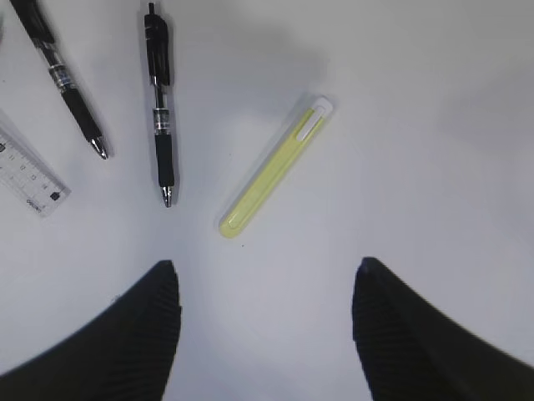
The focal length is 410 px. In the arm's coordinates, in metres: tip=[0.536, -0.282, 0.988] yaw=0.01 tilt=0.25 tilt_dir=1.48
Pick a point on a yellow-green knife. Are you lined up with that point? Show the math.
Yellow-green knife: pixel (275, 167)
Where the gripper would land: (253, 173)
Error right in the image ≈ 0.017 m
Error up in the image ≈ 0.006 m
Image right, in the arm's axes = (cos(yaw), sin(yaw)) = (cos(0.01), sin(0.01)) = (1.000, 0.010)
Image up, in the arm's axes = (-sin(yaw), cos(yaw)) = (-0.010, 1.000)
Move = error right · image right + error up · image up = 0.017 · (1.000, 0.010) + 0.006 · (-0.010, 1.000) = (0.017, 0.006) m
Target = tip + move = (0.536, -0.282) + (0.017, 0.006) = (0.553, -0.276) m
Distance to move = √(0.017² + 0.006²) = 0.018 m
Lined up (within 0.02 m)? 0.018 < 0.02, so yes
